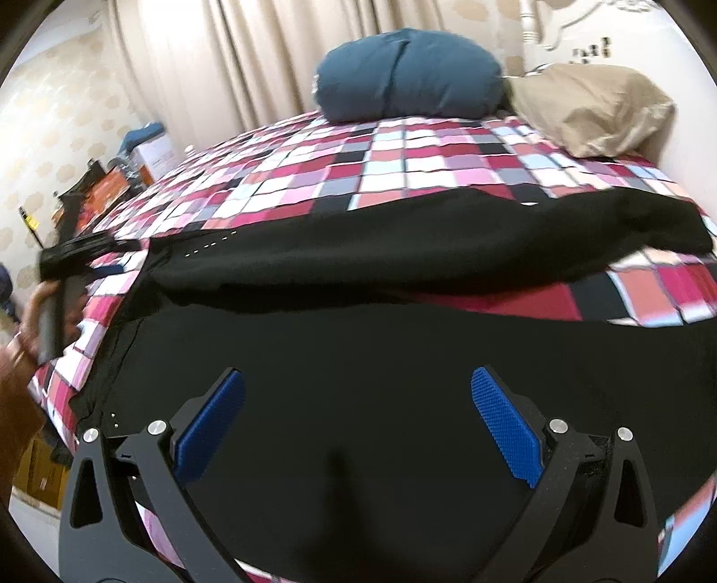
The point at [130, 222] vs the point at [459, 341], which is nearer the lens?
the point at [459, 341]
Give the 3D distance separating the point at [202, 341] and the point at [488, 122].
71.6 centimeters
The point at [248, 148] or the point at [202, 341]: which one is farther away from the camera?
the point at [248, 148]
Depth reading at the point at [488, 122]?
52.7 centimeters
